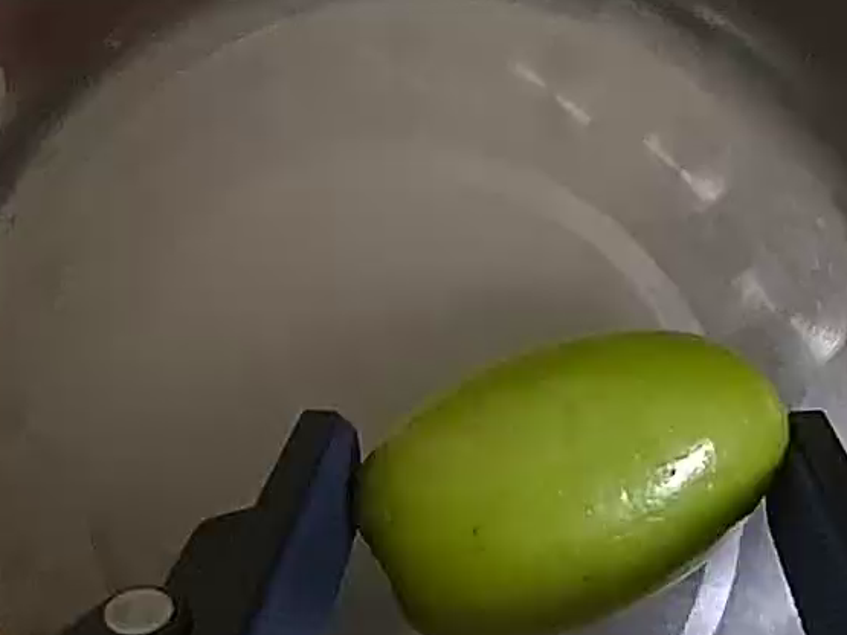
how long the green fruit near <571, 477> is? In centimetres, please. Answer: Probably 5.1 centimeters.
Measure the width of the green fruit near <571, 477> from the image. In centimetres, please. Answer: Roughly 3.2 centimeters.
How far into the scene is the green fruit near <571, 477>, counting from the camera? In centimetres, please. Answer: Close to 10.0 centimeters.
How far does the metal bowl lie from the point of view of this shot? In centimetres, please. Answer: Around 16.0 centimeters.
